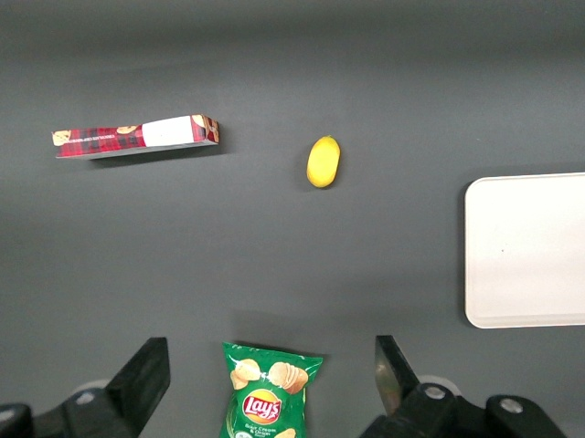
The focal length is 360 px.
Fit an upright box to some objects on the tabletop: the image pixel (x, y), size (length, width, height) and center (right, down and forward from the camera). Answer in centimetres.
1. red cookie box: [192, 130], [24.4, 4.7, 8.6], [-24.1, -12.8, 57.8] cm
2. yellow lemon: [324, 157], [8.0, 4.8, 4.1], [5.0, -9.5, 59.3] cm

